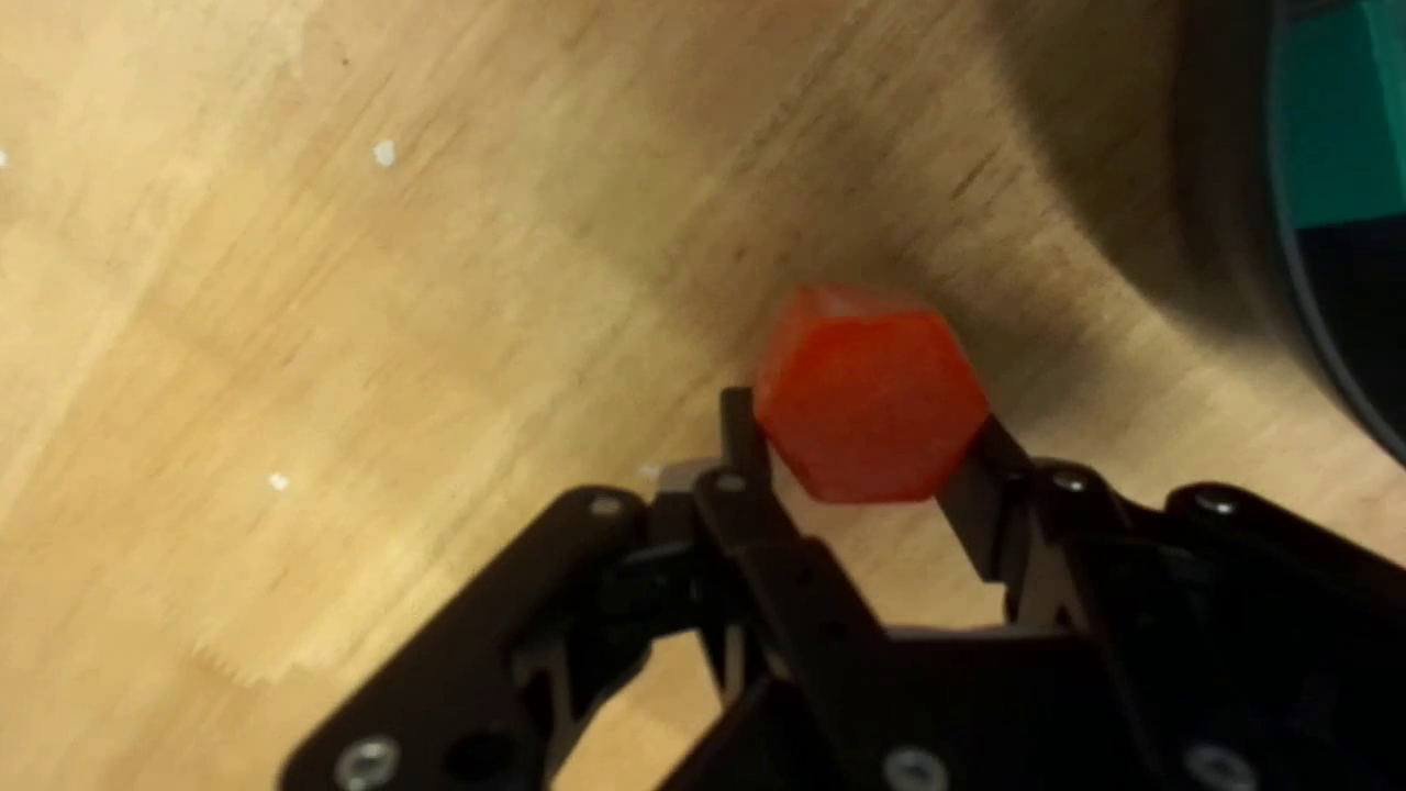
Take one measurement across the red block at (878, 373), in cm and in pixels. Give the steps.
Physical size ≈ 3.9 cm
Edges: (850, 503), (895, 299)
Size in pixels = sqrt((895 - 850)^2 + (503 - 299)^2) = 209 px
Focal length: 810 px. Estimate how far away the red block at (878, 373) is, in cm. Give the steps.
Depth = focal length * physical size / size in pixels = 810 * 3.9 / 209 = 15.1 cm
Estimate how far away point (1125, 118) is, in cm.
15.5
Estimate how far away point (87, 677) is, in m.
0.212
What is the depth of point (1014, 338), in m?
0.171
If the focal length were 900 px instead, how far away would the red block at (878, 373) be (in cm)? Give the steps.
Depth = focal length * physical size / size in pixels = 900 * 3.9 / 209 = 16.8 cm
